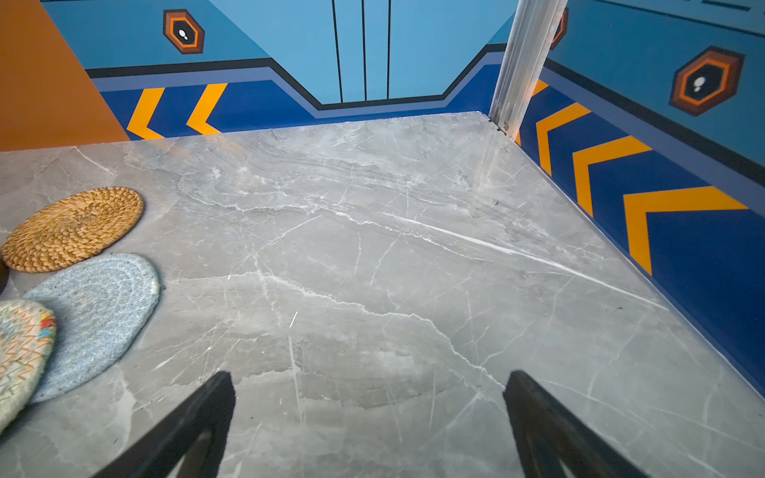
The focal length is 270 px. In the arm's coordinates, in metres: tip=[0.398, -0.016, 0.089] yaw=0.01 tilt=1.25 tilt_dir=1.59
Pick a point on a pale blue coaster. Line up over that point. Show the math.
Pale blue coaster: pixel (102, 296)
Going straight down, the gripper lands at: (373, 434)
Gap right in the image ≈ -0.211 m
Gap up in the image ≈ 0.085 m
Image right, in the arm's axes = (cos(yaw), sin(yaw)) = (cos(0.01), sin(0.01)) = (1.000, 0.010)
Image up, in the arm's axes = (-sin(yaw), cos(yaw)) = (-0.010, 1.000)
Move = gap right × image right + gap up × image up = -0.211 × (1.000, 0.010) + 0.085 × (-0.010, 1.000) = (-0.212, 0.083) m
Target = tip + move = (0.398, -0.016) + (-0.212, 0.083) = (0.186, 0.067) m
Distance to move = √((-0.212)² + 0.083²) = 0.228 m
Lined up to begin with (within 0.02 m)? 0.228 ≥ 0.02, so no
